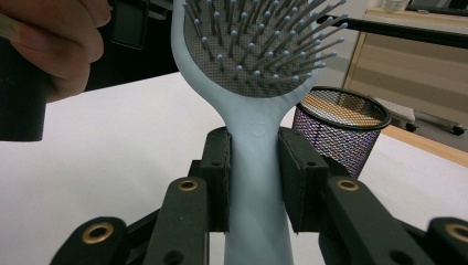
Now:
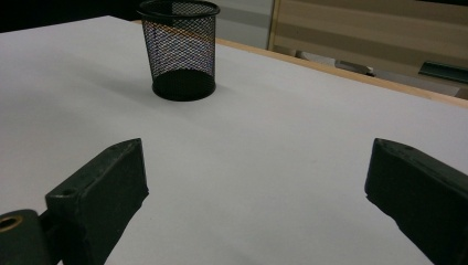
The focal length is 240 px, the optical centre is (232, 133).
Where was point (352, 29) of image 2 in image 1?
[449, 82]
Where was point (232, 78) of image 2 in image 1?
[362, 168]
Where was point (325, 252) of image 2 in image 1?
out of view
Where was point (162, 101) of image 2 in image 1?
hidden
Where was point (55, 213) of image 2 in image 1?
on the gripper
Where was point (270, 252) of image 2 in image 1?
out of view
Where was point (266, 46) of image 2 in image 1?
hidden
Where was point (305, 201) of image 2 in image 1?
out of view
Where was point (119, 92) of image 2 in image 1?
hidden
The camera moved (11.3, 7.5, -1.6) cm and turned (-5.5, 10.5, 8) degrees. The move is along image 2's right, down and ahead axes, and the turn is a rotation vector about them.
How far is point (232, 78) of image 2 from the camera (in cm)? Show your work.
Match in image 1: (362, 168)
Lens distortion: small
Corrected for the turn = (362, 168) rotated by (5.5, -10.5, -8) degrees = (311, 129)
Parallax in x = 311 - 232 = 79 px
Pixels from centre = 311 - 232 = 79 px
Depth = (focal length * move right - pixels from centre * move ahead) / parallax = (240 * 11.3 - 79 * (-1.6)) / 79 = (2712 - (-126.4)) / 79 = 2838.4 / 79 = 35.9 cm
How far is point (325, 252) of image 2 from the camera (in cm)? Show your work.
Match in image 1: out of view, so can't triangulate
Estimated depth: about 15.4 cm
